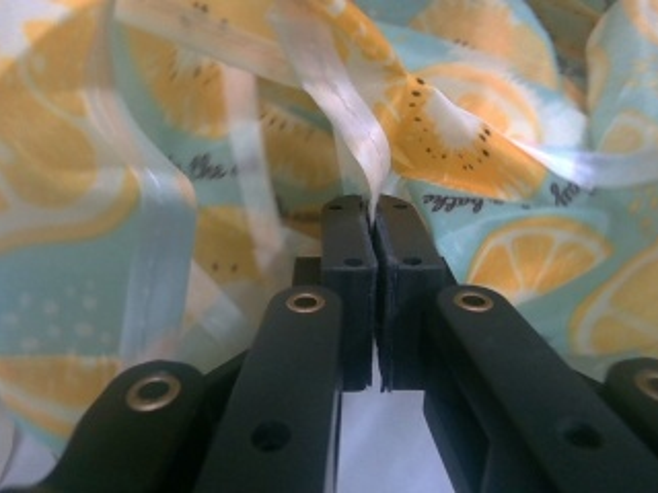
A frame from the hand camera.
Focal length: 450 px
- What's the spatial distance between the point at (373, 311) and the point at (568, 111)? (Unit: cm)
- 12.3 centimetres.
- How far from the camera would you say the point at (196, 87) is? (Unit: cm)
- 12.1 centimetres.
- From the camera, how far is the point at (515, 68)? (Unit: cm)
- 15.6 centimetres.
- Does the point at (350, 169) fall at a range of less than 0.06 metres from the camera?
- No.
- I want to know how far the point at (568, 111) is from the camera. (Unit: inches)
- 6.2 inches.
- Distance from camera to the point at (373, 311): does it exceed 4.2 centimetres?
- Yes.
